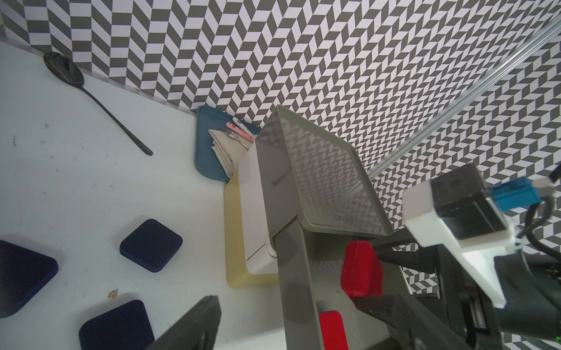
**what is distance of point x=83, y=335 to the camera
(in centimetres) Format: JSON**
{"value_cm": 22.1}

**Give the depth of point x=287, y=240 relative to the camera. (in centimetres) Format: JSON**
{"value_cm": 23.4}

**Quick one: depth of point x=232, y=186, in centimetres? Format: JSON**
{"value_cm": 39.6}

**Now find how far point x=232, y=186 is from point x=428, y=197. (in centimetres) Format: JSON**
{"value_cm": 33.2}

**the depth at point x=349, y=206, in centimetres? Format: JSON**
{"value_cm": 29.5}

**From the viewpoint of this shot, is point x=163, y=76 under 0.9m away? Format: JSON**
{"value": true}

